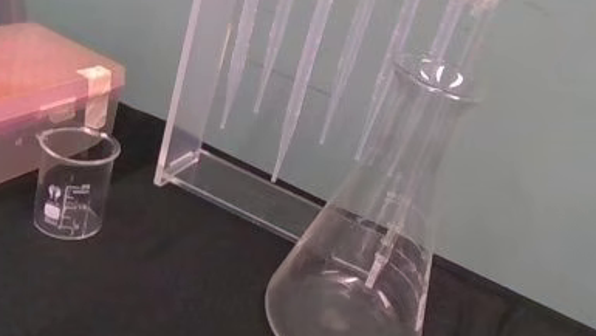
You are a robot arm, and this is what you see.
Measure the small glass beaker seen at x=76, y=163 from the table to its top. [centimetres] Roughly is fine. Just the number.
5
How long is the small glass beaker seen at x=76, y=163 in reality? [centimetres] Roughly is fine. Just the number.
6
